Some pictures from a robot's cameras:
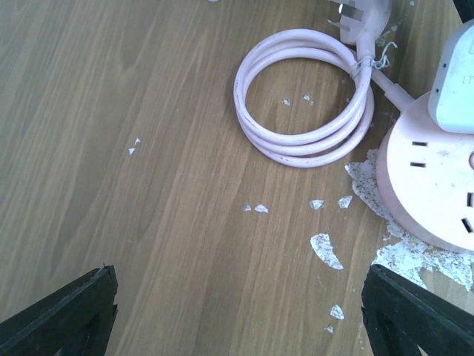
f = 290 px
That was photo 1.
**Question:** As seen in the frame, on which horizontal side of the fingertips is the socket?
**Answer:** Right

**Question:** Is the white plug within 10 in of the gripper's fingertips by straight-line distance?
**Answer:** Yes

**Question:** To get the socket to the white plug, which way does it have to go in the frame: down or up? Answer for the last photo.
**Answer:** Up

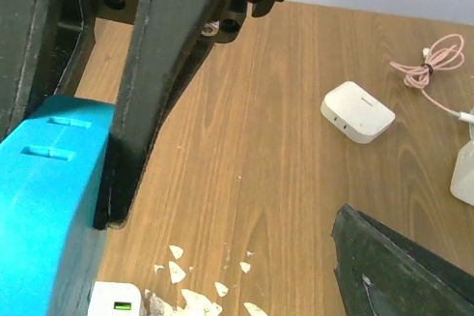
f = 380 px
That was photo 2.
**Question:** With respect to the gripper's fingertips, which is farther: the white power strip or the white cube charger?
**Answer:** The white cube charger

